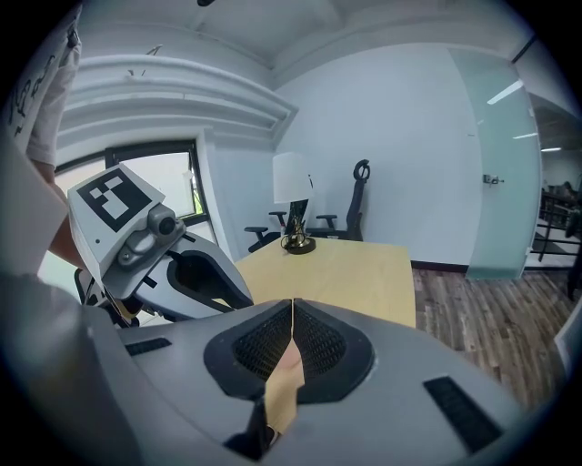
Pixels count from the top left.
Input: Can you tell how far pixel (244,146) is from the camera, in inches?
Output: 58.2in
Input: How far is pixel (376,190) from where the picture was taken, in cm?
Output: 124.0cm
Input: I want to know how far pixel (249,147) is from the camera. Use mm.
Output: 1534mm
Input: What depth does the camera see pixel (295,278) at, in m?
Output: 0.401m
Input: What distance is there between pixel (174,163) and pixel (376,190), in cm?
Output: 221.8cm
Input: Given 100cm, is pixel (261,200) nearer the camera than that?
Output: no
